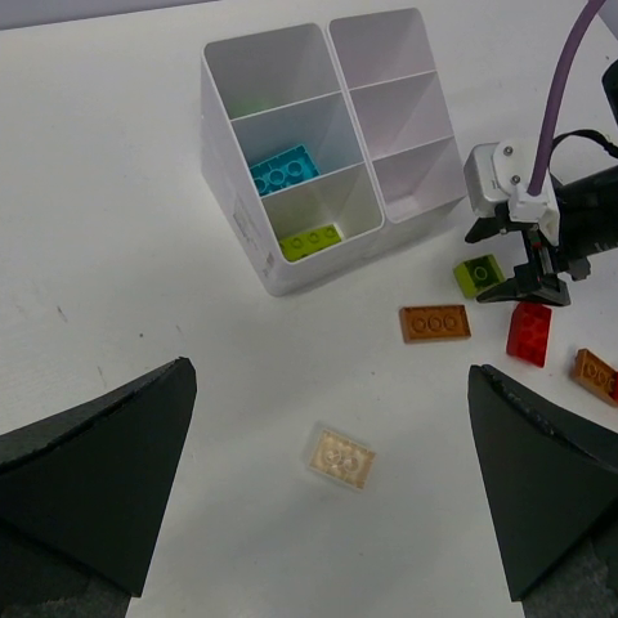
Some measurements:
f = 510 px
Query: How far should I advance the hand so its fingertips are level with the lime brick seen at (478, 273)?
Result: 262mm
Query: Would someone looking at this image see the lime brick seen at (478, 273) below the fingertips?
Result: no
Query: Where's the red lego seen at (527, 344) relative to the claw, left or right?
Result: right
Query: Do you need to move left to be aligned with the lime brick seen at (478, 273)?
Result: no
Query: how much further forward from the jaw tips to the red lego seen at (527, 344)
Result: 198mm
